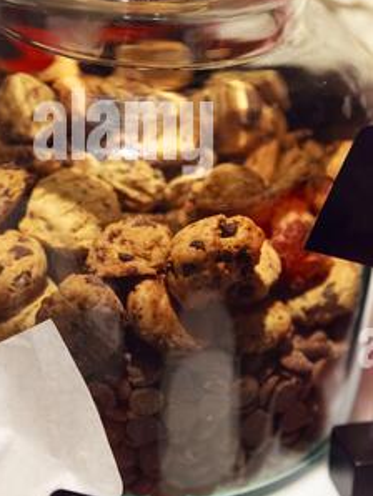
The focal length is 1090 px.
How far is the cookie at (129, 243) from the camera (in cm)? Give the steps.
Endpoints: (89, 247), (170, 247)
Physical size ~ 3.2 cm
Size in pixels = 170 - 89 = 81 px
Distance from the camera = focal length * physical size / size in pixels = 1090 * 3.2 / 81 = 43.1 cm
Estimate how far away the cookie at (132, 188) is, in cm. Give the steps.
Endpoints: (99, 175), (164, 175)
Physical size ~ 2.6 cm
Size in pixels = 164 - 99 = 65 px
Distance from the camera = focal length * physical size / size in pixels = 1090 * 2.6 / 65 = 43.6 cm
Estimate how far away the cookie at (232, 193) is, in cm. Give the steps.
Endpoints: (191, 193), (266, 188)
Physical size ~ 3.1 cm
Size in pixels = sqrt((266 - 191)**2 + (193 - 188)**2) = 75 px
Distance from the camera = focal length * physical size / size in pixels = 1090 * 3.1 / 75 = 45.1 cm
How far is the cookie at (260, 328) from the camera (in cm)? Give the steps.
Endpoints: (236, 340), (292, 319)
Physical size ~ 2.5 cm
Size in pixels = sqrt((292 - 236)**2 + (340 - 319)**2) = 60 px
Distance from the camera = focal length * physical size / size in pixels = 1090 * 2.5 / 60 = 45.4 cm
